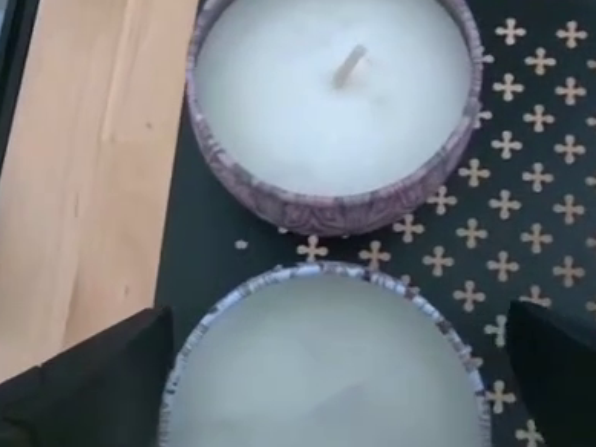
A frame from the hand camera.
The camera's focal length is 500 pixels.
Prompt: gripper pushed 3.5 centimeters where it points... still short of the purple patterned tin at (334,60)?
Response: No

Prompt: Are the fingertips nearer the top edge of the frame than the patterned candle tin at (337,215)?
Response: No

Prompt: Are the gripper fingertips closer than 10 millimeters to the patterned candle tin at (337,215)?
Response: No

